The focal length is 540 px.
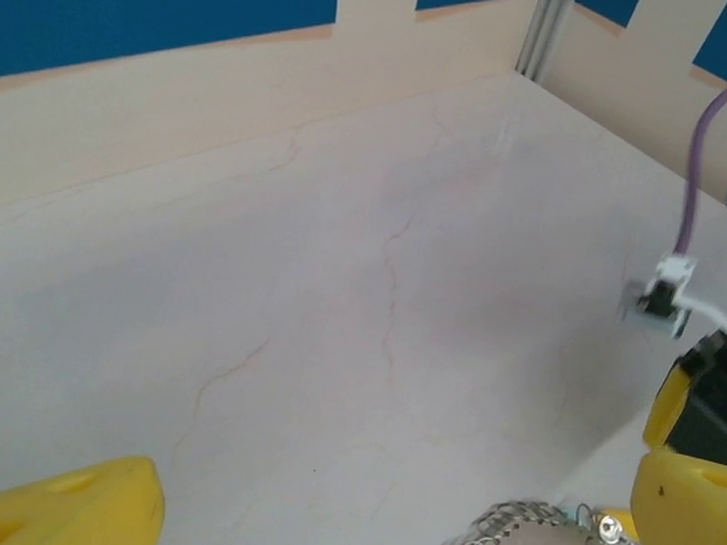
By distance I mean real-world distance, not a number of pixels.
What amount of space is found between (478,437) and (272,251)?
26.8 cm

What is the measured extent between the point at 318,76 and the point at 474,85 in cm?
29.6

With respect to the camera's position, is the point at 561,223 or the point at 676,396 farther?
the point at 561,223

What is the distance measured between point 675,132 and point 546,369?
495 mm

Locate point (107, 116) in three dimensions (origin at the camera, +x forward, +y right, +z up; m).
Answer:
(0.553, -0.256, 0.157)

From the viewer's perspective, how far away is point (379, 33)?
694 mm

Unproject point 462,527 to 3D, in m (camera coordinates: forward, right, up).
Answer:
(0.382, 0.071, -0.185)

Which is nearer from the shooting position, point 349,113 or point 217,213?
point 217,213

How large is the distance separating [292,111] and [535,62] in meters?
0.458

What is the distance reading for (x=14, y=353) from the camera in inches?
17.29

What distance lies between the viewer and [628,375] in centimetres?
49.4

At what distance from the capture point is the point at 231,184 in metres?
0.614

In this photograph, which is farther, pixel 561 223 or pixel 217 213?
pixel 561 223

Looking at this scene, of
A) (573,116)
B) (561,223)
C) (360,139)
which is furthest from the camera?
(573,116)

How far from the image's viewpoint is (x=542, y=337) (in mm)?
516

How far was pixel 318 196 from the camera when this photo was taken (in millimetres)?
618

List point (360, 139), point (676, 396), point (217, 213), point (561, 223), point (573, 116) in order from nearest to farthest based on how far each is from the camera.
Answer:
point (676, 396)
point (217, 213)
point (561, 223)
point (360, 139)
point (573, 116)

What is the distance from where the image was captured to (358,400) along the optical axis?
44.5 cm

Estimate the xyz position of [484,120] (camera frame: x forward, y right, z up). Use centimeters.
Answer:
(78.7, 17.7, 22.3)

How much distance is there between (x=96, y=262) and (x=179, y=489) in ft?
0.790

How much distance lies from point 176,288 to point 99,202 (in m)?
0.148

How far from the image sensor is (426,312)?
0.519 metres

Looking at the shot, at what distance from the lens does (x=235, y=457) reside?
400 millimetres
